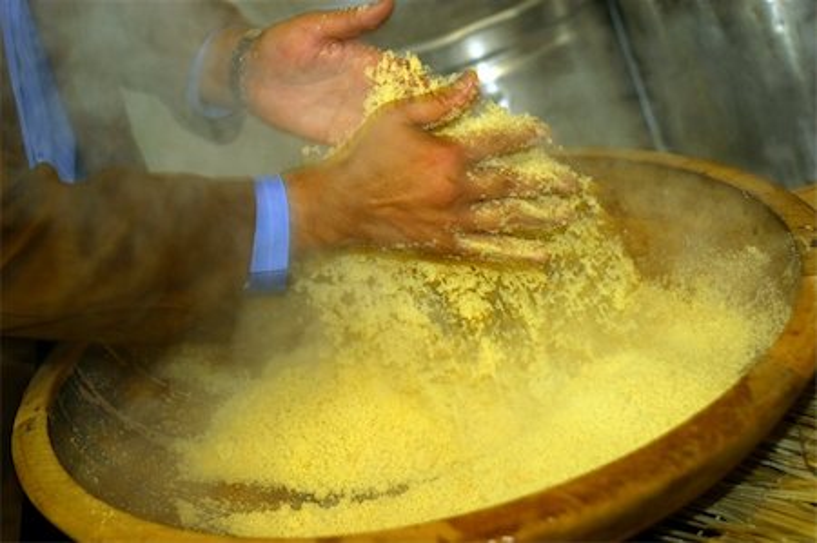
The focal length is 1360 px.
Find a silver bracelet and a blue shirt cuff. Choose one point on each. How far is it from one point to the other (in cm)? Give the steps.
Silver bracelet: pixel (242, 64), depth ≈ 115.3 cm
Blue shirt cuff: pixel (269, 236), depth ≈ 92.8 cm
Difference in the image plane ≈ 15.9 cm
Depth difference = 115.3 - 92.8 = 22.5 cm
Straight-line distance = √(difference in the image plane² + depth difference²) = √(15.9² + 22.5²) = 27.6 cm
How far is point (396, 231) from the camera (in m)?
0.919
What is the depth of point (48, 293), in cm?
88.1
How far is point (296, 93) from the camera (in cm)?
110.6
